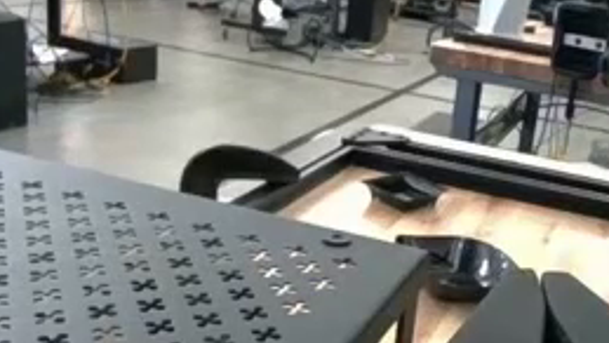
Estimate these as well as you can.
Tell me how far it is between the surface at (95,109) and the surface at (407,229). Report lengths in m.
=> 3.53
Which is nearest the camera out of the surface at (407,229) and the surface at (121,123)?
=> surface at (407,229)
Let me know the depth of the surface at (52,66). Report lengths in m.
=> 4.29
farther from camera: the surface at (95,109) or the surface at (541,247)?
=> surface at (95,109)
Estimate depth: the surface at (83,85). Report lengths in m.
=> 4.35
